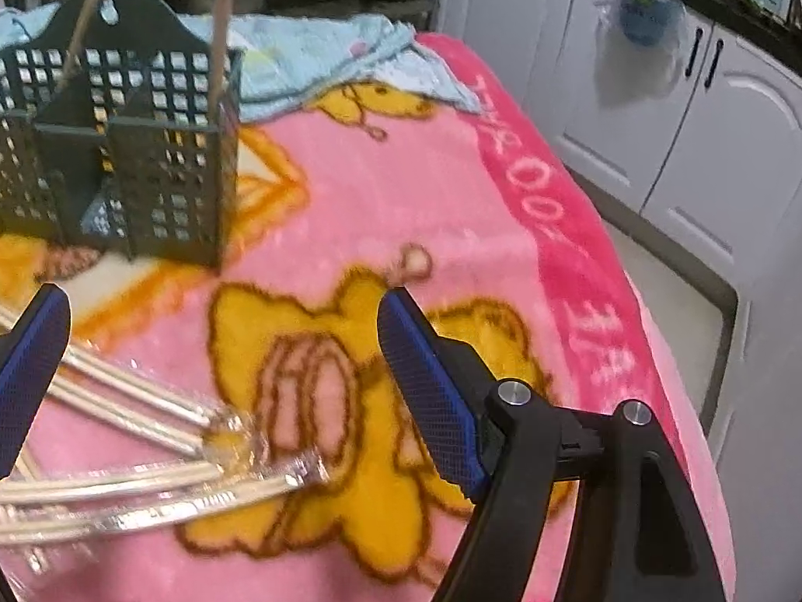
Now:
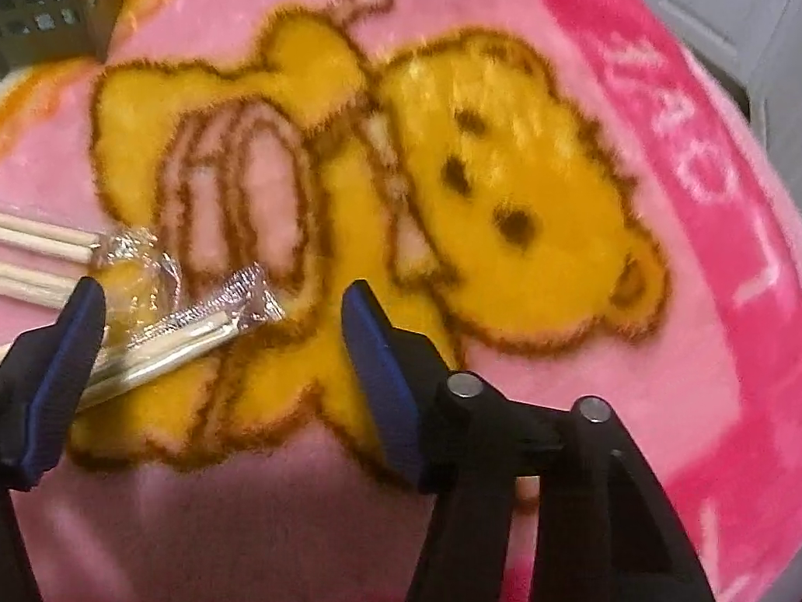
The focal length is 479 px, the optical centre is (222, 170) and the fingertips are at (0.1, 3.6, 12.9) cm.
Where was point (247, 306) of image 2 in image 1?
[307, 470]
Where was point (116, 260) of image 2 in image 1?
[227, 429]
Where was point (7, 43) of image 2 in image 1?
[145, 240]
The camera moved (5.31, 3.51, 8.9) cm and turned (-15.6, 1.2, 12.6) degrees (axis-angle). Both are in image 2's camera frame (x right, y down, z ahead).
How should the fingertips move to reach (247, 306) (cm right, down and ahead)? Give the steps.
In image 1: (307, 470)
Lens distortion: too large to triangulate
Depth ~ 13.5 cm
Right of the camera = (x - centre x) * depth / focal length = (247 - 222) * 13.5 / 479 = 0.7 cm
Down from the camera = (y - centre y) * depth / focal length = (306 - 170) * 13.5 / 479 = 3.8 cm
Offset = (right, down, depth) - fingertips = (0.7, 3.8, 13.5) - (0.1, 3.6, 12.9) = (0.6, 0.2, 0.6) cm
Would closing now pinch that exact spot? yes
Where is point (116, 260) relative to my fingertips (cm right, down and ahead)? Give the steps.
In image 1: (227, 429)
Lens distortion: too large to triangulate
Depth ~ 15.2 cm
Right of the camera = (x - centre x) * depth / focal length = (116 - 222) * 15.2 / 479 = -3.4 cm
Down from the camera = (y - centre y) * depth / focal length = (260 - 170) * 15.2 / 479 = 2.9 cm
Offset = (right, down, depth) - fingertips = (-3.4, 2.9, 15.2) - (0.1, 3.6, 12.9) = (-3.5, -0.7, 2.3) cm
Would closing now pinch that exact spot? no
